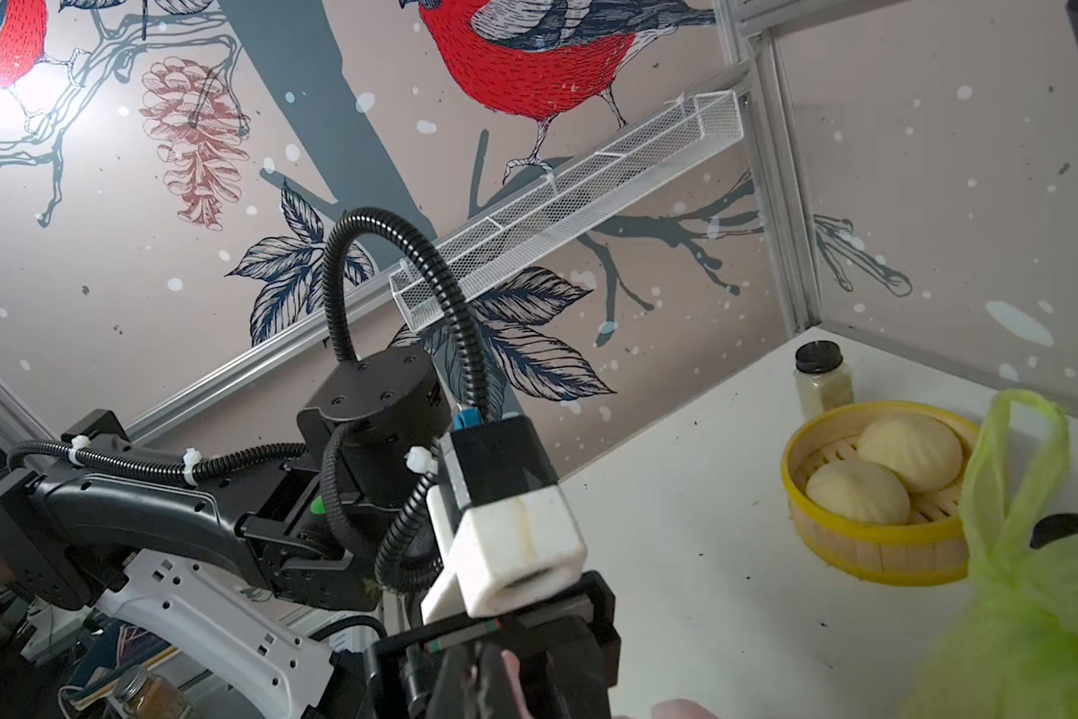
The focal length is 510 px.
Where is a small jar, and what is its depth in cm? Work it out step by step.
Position in the image: (824, 377)
Edges: (813, 342), (830, 409)
Size in pixels = sqrt((830 - 813)^2 + (409 - 342)^2) = 69 px
Physical size ≈ 7.2 cm
Depth = focal length * physical size / size in pixels = 510 * 7.2 / 69 = 53.2 cm
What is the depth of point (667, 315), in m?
0.78
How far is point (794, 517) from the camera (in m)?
0.52
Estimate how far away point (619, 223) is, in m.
0.72
